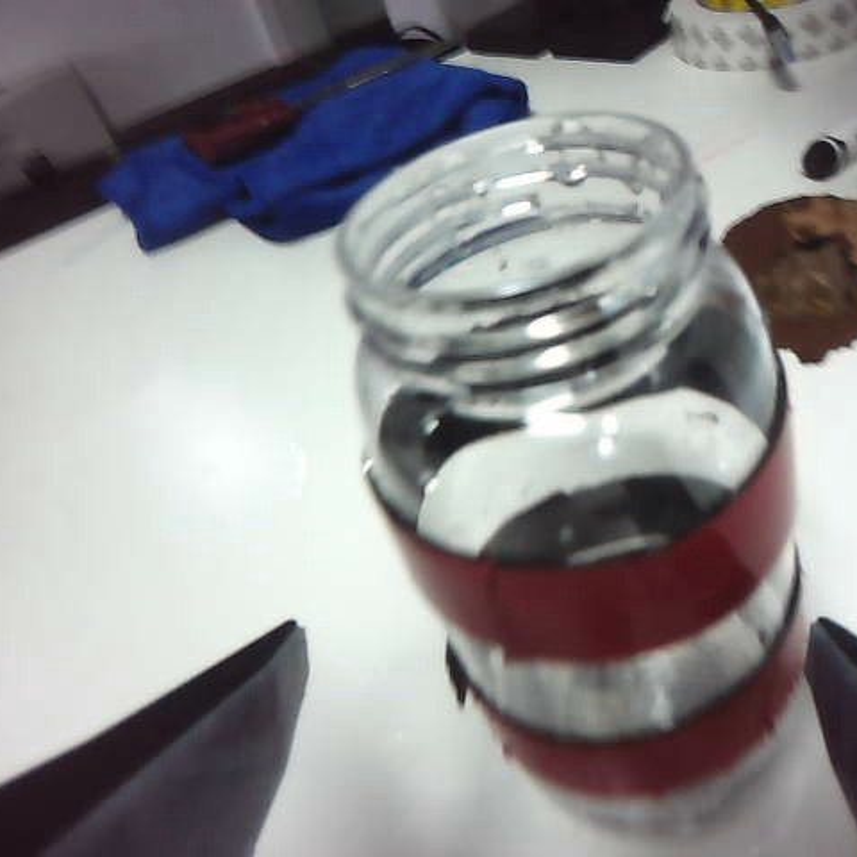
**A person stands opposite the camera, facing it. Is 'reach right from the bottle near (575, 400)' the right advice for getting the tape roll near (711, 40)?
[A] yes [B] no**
[B]

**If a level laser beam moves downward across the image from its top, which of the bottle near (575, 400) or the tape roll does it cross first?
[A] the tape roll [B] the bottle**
[A]

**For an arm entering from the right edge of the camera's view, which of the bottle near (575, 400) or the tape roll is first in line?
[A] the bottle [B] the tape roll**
[B]

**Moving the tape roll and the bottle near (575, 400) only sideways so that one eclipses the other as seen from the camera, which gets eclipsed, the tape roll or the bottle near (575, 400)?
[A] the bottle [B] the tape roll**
[B]

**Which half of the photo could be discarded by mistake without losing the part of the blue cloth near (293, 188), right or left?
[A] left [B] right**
[B]

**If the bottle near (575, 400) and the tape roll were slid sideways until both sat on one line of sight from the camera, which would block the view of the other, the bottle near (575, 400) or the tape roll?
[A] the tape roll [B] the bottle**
[B]

